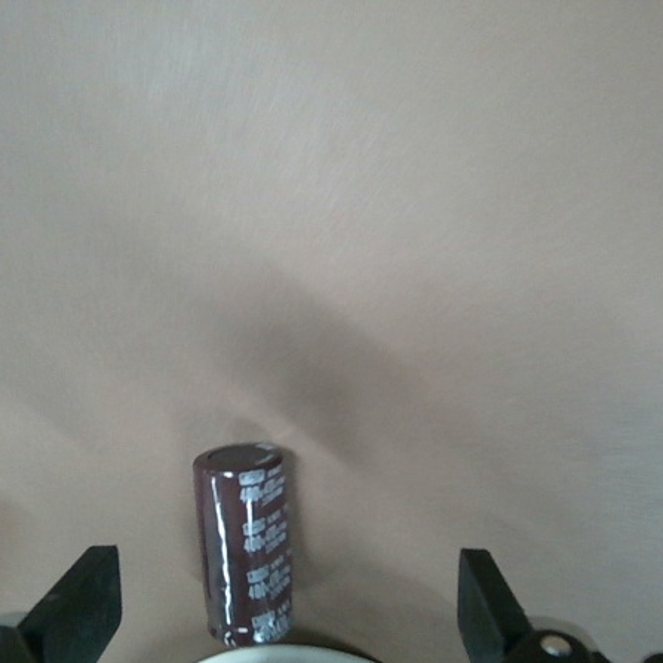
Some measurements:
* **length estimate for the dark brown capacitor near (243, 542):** 6.5cm
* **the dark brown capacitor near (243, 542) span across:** 2.9cm
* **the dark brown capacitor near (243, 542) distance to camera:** 18.2cm
